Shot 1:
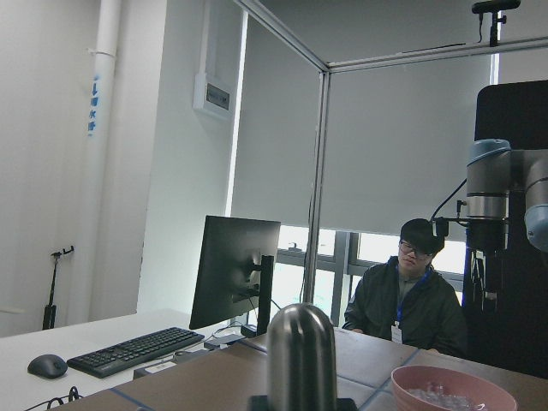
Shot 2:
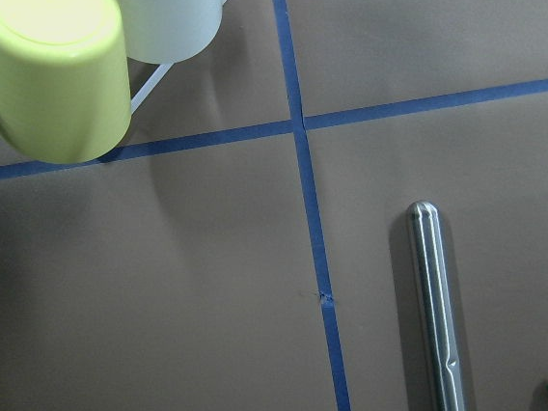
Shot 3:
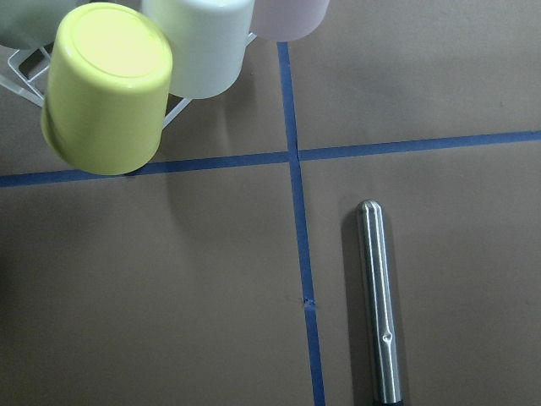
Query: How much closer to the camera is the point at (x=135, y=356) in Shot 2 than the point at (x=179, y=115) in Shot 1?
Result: 2.28 metres.
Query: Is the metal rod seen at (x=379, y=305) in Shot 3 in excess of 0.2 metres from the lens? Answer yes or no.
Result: Yes.
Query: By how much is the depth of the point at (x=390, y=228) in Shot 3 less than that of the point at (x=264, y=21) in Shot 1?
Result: 0.71 metres.
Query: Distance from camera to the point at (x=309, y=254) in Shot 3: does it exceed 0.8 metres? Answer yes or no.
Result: No.
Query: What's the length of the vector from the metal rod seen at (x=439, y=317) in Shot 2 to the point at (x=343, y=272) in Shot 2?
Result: About 0.08 metres.
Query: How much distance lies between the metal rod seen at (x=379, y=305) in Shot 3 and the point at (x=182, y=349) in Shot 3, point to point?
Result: About 0.18 metres.
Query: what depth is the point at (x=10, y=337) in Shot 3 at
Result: About 0.33 metres.
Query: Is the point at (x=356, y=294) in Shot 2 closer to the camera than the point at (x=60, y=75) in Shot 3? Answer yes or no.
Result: No.
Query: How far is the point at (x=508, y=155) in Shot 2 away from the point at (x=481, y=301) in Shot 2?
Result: About 0.11 metres.
